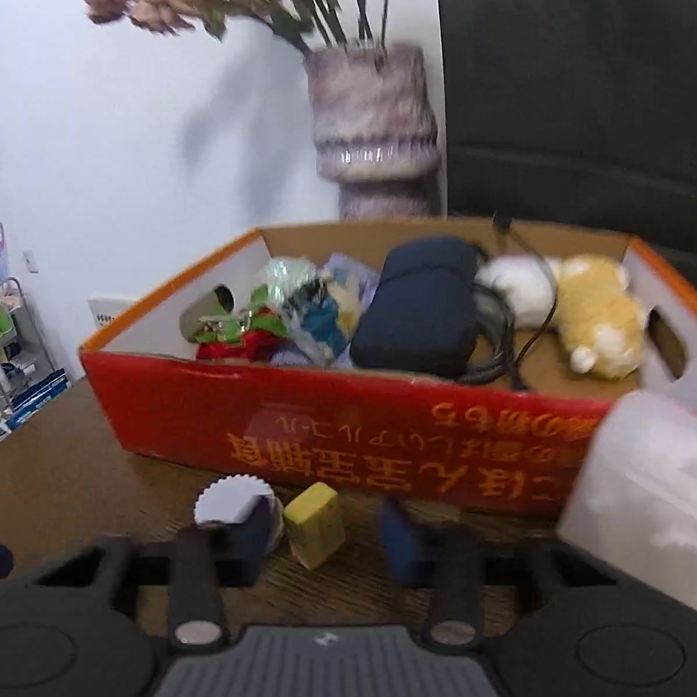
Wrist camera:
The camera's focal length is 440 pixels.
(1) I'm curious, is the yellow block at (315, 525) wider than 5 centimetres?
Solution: no
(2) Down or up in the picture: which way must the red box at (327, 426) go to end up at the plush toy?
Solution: up
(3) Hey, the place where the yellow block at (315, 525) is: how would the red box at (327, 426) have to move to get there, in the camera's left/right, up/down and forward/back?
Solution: 0.4 centimetres left / 3.6 centimetres down / 1.0 centimetres back
